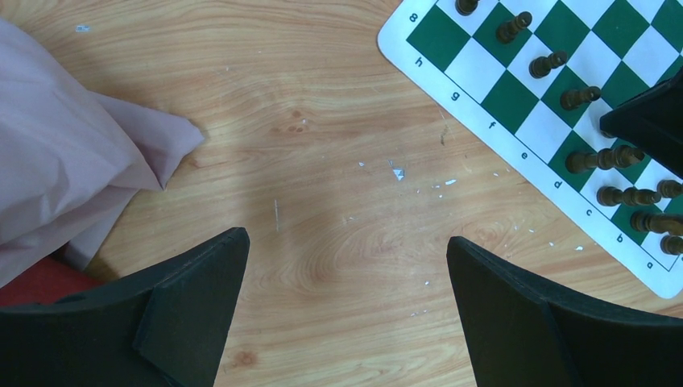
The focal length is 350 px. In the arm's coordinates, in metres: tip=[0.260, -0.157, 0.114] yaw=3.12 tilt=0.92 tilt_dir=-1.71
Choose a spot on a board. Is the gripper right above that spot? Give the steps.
Board: at (618, 35)
Going straight down, the gripper lands at: (325, 226)
Offset right in the picture ~ 0.241 m
Offset up in the picture ~ 0.161 m
Picture right, in the arm's axes = (cos(yaw), sin(yaw)) = (cos(3.12), sin(3.12)) = (-1.000, 0.022)
Picture up, in the arm's axes = (-sin(yaw), cos(yaw)) = (-0.022, -1.000)
Move = offset right * picture right + offset up * picture up = 0.241 * (-1.000, 0.022) + 0.161 * (-0.022, -1.000) = (-0.245, -0.156) m
New position = tip + move = (0.260, -0.157) + (-0.245, -0.156) = (0.015, -0.313) m
Length of the move = sqrt((-0.245)**2 + (-0.156)**2) = 0.290 m
Lined up (within 0.02 m)? 0.290 >= 0.02, so no
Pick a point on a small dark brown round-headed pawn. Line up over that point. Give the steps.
Small dark brown round-headed pawn: at (544, 64)
Going straight down, the gripper lands at: (325, 226)
Offset right in the picture ~ 0.162 m
Offset up in the picture ~ 0.127 m
Picture right, in the arm's axes = (cos(yaw), sin(yaw)) = (cos(3.12), sin(3.12)) = (-1.000, 0.022)
Picture up, in the arm's axes = (-sin(yaw), cos(yaw)) = (-0.022, -1.000)
Move = offset right * picture right + offset up * picture up = 0.162 * (-1.000, 0.022) + 0.127 * (-0.022, -1.000) = (-0.165, -0.123) m
New position = tip + move = (0.260, -0.157) + (-0.165, -0.123) = (0.095, -0.280) m
Length of the move = sqrt((-0.165)**2 + (-0.123)**2) = 0.206 m
Lined up before moving (within 0.02 m)? 0.206 >= 0.02, so no
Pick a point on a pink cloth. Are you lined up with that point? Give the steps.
Pink cloth: at (93, 148)
Going straight down, the gripper lands at: (325, 226)
Offset right in the picture ~ -0.113 m
Offset up in the picture ~ 0.039 m
Picture right, in the arm's axes = (cos(yaw), sin(yaw)) = (cos(3.12), sin(3.12)) = (-1.000, 0.022)
Picture up, in the arm's axes = (-sin(yaw), cos(yaw)) = (-0.022, -1.000)
Move = offset right * picture right + offset up * picture up = -0.113 * (-1.000, 0.022) + 0.039 * (-0.022, -1.000) = (0.112, -0.041) m
New position = tip + move = (0.260, -0.157) + (0.112, -0.041) = (0.372, -0.198) m
Length of the move = sqrt(0.112**2 + (-0.041)**2) = 0.119 m
Lined up (within 0.02 m)? 0.119 >= 0.02, so no
